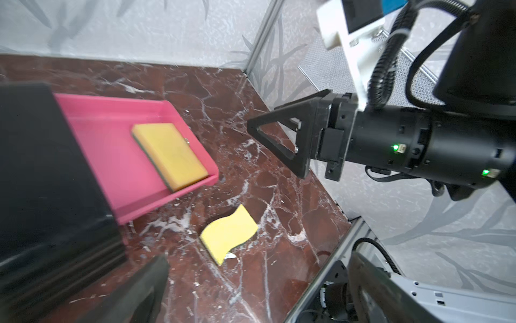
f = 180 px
Q: The sponge at column 233, row 229, left or right of the fingertips, and how much? Round it. Don't use digits.
A: five centimetres to the left
Q: Along the line the hand is pointing, how far ahead of the fingertips does the sponge at column 233, row 229 lie? Round it. Don't use digits.
A: twenty-one centimetres
